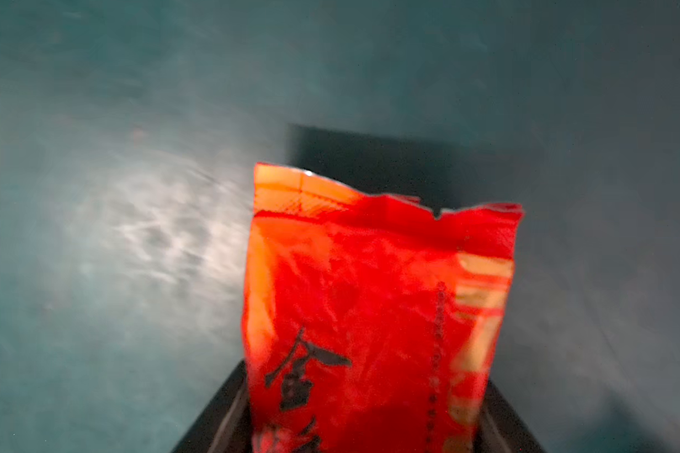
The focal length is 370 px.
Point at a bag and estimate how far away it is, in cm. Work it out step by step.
Pixel: (323, 360)
Endpoints: (243, 334), (488, 371)
Size in pixels = sqrt((488 - 243)^2 + (371 - 334)^2) = 248 px
Actual size ≈ 4.4 cm
Distance from the camera = focal length * actual size / size in pixels = 370 * 4.4 / 248 = 6.6 cm
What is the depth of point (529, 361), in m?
0.101
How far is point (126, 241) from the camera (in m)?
0.099
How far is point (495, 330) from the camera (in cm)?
6.5
